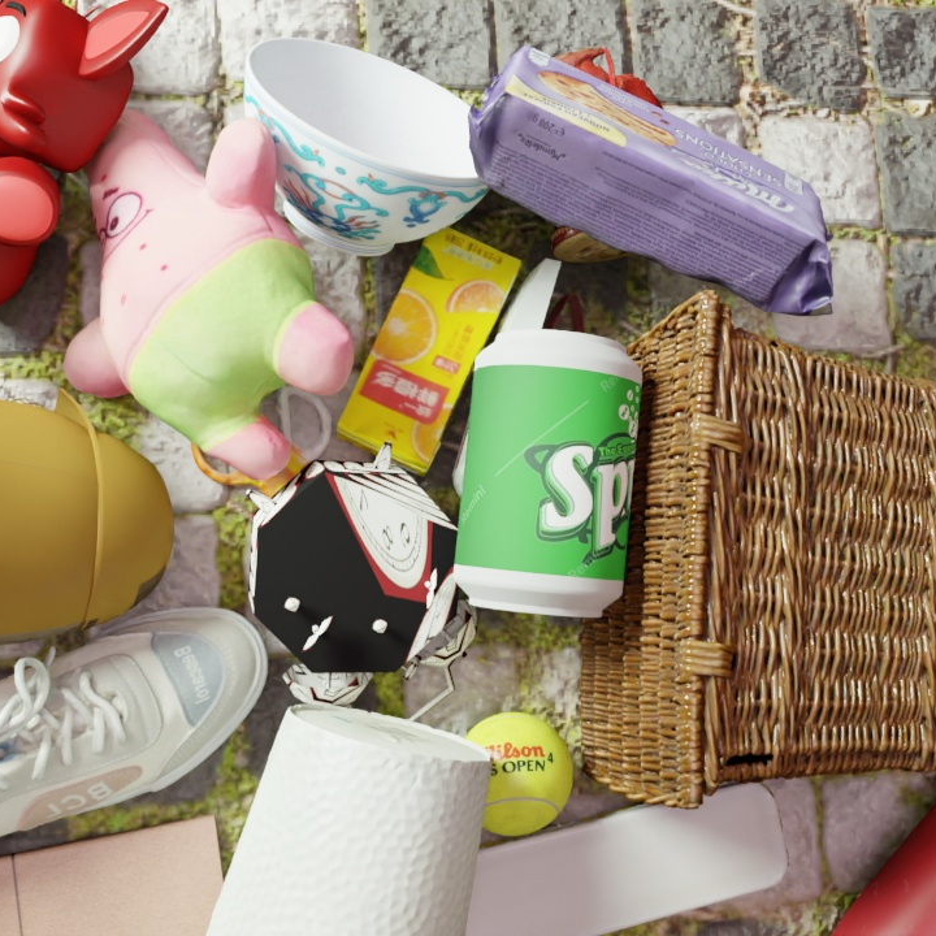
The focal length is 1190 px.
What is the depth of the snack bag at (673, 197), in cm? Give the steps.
Opposite edges: (484, 93), (832, 285)
Real size ≈ 20.5 cm
Apparent size = √((832 − 484)² + (285 − 93)²) = 397 px
Distance from the camera = focal length × real size ÷ apparent size = 1190 × 20.5 ÷ 397 = 61.4 cm
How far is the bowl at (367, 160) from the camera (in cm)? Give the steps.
Opposite edges: (244, 110), (469, 110)
Real size ≈ 12.3 cm
Apparent size = 469 − 244 = 225 px
Distance from the camera = focal length × real size ÷ apparent size = 1190 × 12.3 ÷ 225 = 65.1 cm
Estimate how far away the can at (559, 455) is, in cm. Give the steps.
Opposite edges: (564, 330), (535, 615)
Real size ≈ 14.8 cm
Apparent size = √((564 − 535)² + (615 − 330)²) = 286 px
Distance from the camera = focal length × real size ÷ apparent size = 1190 × 14.8 ÷ 286 = 61.6 cm
